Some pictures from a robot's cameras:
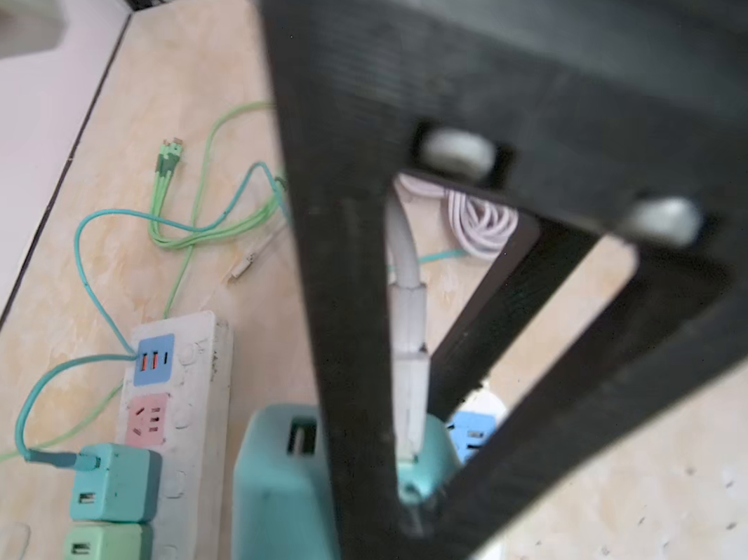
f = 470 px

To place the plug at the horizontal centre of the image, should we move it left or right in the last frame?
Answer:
Right.
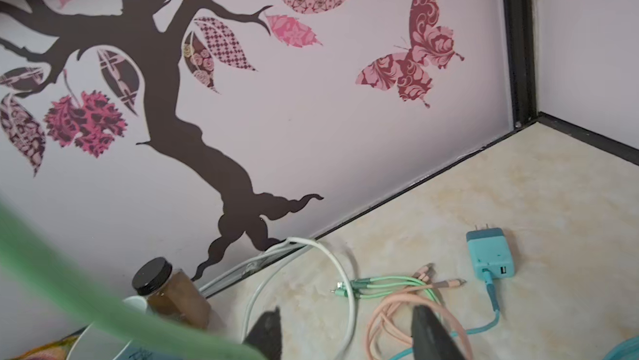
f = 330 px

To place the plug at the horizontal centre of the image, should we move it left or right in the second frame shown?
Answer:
Left.
